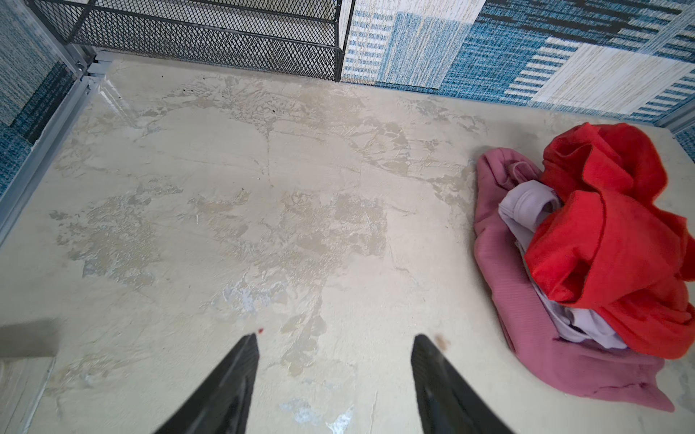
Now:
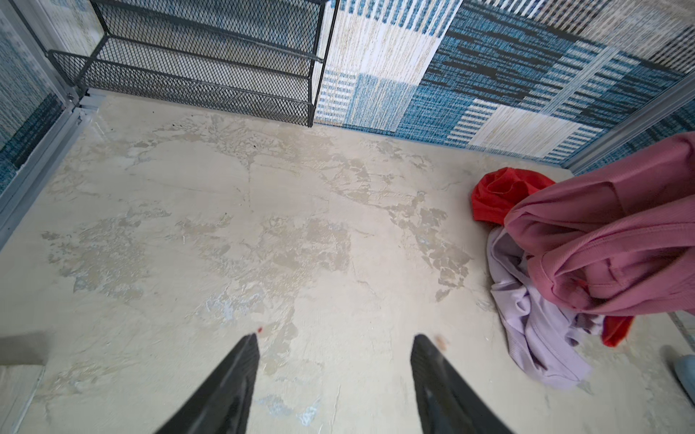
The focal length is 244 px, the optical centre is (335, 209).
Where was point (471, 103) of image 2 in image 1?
[543, 44]
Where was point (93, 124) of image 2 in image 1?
[100, 93]
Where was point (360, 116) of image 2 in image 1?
[396, 70]
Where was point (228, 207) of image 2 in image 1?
[245, 182]
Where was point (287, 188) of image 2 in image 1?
[311, 159]
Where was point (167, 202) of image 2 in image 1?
[179, 177]
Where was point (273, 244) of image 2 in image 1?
[297, 224]
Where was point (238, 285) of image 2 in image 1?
[257, 271]
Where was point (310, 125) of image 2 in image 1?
[337, 82]
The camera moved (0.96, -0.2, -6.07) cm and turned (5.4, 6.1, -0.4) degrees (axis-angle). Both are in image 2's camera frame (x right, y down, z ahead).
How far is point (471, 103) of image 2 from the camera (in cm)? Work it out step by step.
Match in image 1: (543, 44)
Lens distortion: small, but non-square pixels can throw off triangulation
Estimated depth ≈ 54.5 cm
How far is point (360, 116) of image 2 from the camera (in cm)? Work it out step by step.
Match in image 1: (396, 70)
Lens distortion: small, but non-square pixels can throw off triangulation
Estimated depth ≈ 54.9 cm
